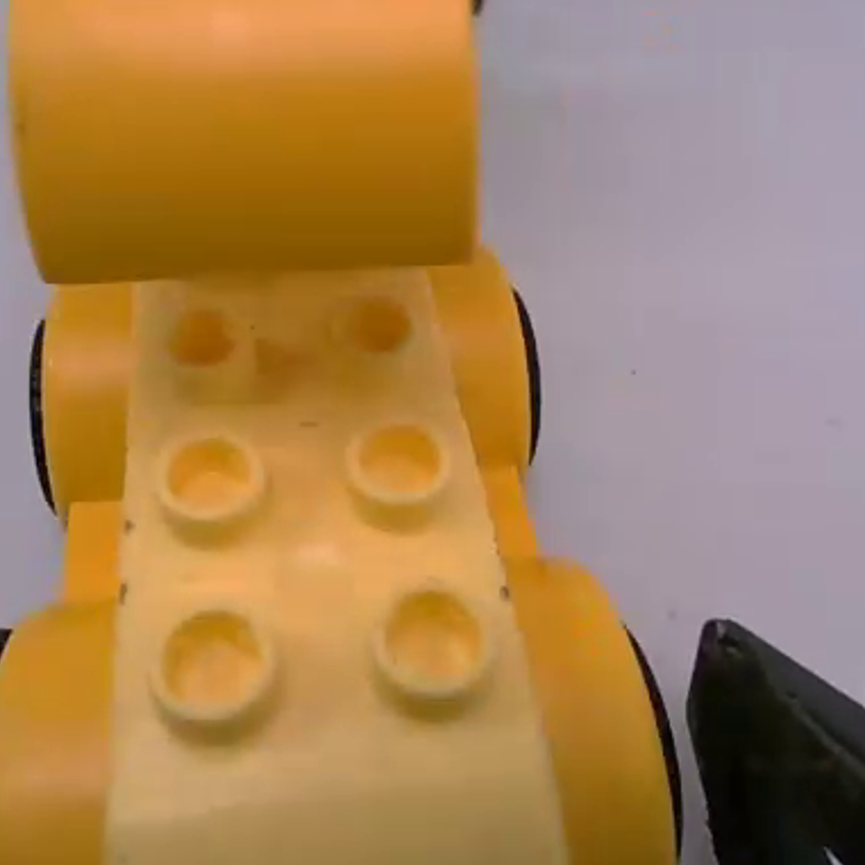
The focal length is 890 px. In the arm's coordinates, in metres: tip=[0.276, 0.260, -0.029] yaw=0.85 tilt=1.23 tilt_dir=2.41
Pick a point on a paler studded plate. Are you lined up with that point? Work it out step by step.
Paler studded plate: pixel (321, 773)
Going straight down, the gripper lands at: (363, 675)
Error right in the picture ≈ -0.004 m
Error up in the picture ≈ -0.021 m
Picture right, in the arm's axes = (cos(yaw), sin(yaw)) = (cos(0.85), sin(0.85)) = (0.660, 0.751)
Picture up, in the arm's axes = (-sin(yaw), cos(yaw)) = (-0.751, 0.660)
Move = error right × picture right + error up × picture up = -0.004 × (0.660, 0.751) + (-0.021) × (-0.751, 0.660) = (0.013, -0.017) m
Goal = tip + move = (0.276, 0.260) + (0.013, -0.017) = (0.289, 0.243) m
Length of the move = √(0.013² + (-0.017)²) = 0.021 m
Lined up (within 0.02 m)? 0.021 ≥ 0.02, so no
